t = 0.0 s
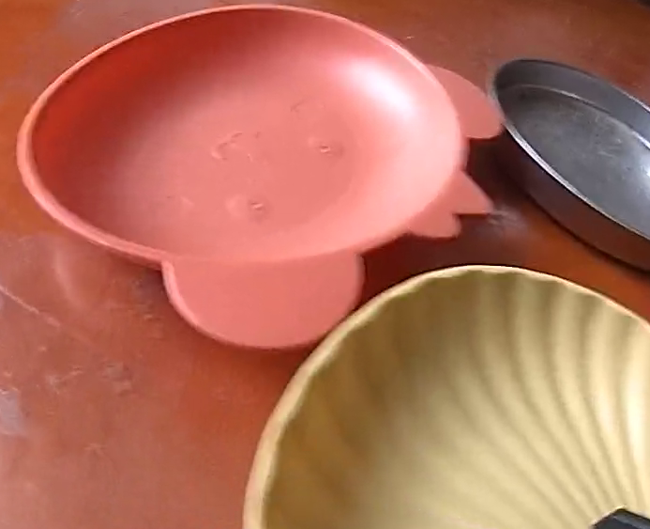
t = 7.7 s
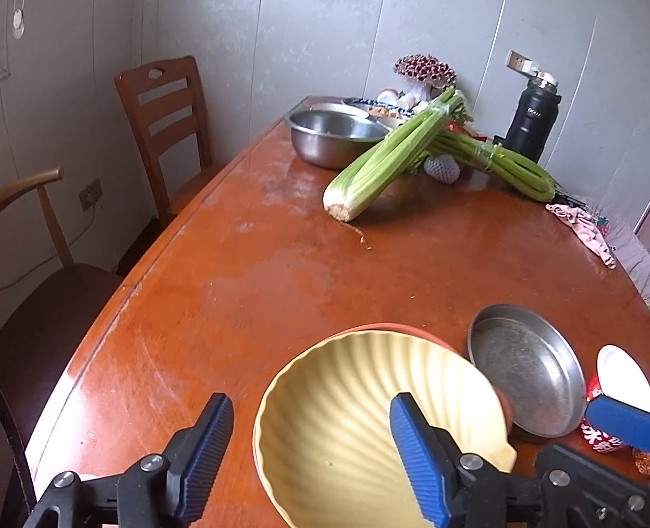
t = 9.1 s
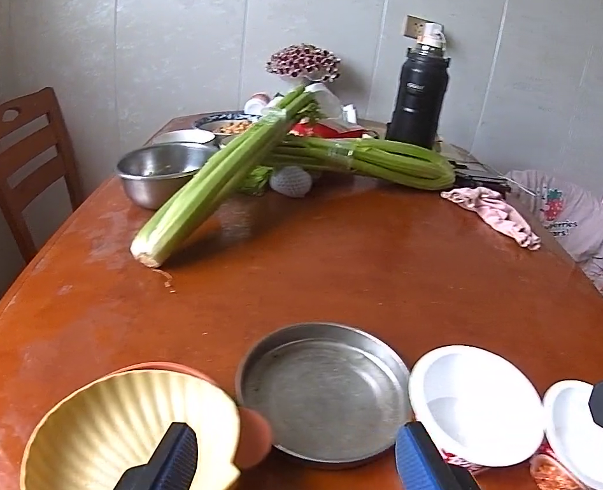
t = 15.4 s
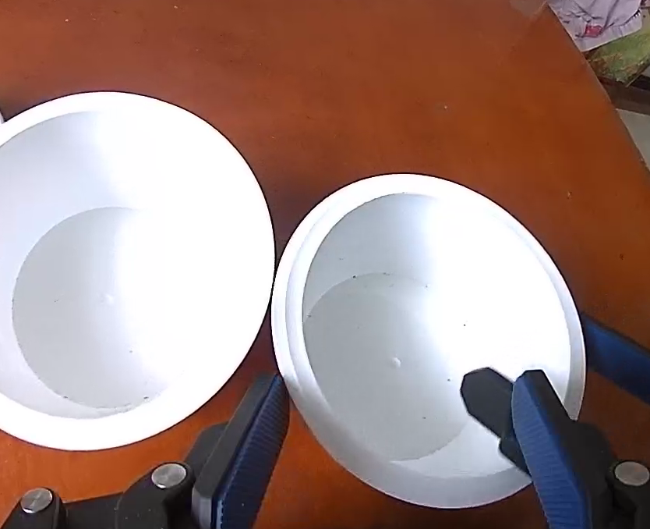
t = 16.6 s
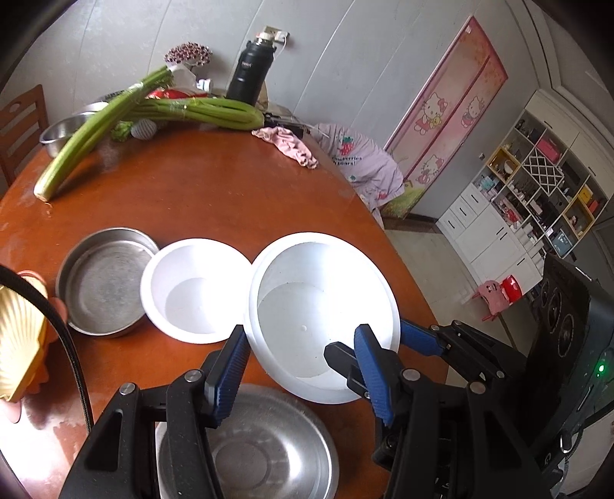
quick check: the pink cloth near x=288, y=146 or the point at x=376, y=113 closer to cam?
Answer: The pink cloth near x=288, y=146.
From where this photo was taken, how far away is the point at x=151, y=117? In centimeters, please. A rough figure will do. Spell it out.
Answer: Thirty-five centimetres.
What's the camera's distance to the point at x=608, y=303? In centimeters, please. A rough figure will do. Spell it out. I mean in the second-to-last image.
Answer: Twenty-four centimetres.
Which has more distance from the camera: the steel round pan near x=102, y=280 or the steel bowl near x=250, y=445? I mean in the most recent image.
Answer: The steel round pan.
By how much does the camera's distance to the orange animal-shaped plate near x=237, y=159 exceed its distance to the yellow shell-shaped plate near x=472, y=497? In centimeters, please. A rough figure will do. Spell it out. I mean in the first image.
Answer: Seven centimetres.
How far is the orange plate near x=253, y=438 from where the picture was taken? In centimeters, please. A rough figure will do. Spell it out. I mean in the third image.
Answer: Twenty-three centimetres.
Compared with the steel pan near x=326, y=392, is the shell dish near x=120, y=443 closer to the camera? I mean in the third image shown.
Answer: Yes.
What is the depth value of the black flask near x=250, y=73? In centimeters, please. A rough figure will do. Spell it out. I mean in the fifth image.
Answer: Forty-nine centimetres.
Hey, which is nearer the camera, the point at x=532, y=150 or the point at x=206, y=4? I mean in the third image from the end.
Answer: The point at x=206, y=4.
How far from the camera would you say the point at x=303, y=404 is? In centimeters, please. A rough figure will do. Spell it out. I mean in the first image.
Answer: Eleven centimetres.
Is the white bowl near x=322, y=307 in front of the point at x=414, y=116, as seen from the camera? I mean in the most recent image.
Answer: Yes.
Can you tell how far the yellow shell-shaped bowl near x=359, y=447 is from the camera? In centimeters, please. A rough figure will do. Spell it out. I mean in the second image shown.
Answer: Sixteen centimetres.
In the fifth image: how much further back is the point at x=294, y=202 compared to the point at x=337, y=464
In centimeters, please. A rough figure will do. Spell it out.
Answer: Twenty-eight centimetres.
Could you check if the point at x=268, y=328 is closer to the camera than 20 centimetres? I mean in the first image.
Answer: Yes.
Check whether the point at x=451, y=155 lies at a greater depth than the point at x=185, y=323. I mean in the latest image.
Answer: Yes.
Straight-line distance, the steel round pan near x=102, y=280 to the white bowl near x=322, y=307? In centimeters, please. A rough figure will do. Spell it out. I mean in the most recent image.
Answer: Twenty-four centimetres.
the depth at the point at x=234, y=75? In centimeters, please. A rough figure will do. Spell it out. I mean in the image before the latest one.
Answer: Twenty-three centimetres.
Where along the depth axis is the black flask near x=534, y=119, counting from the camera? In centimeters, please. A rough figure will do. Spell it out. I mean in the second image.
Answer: Fifty-eight centimetres.
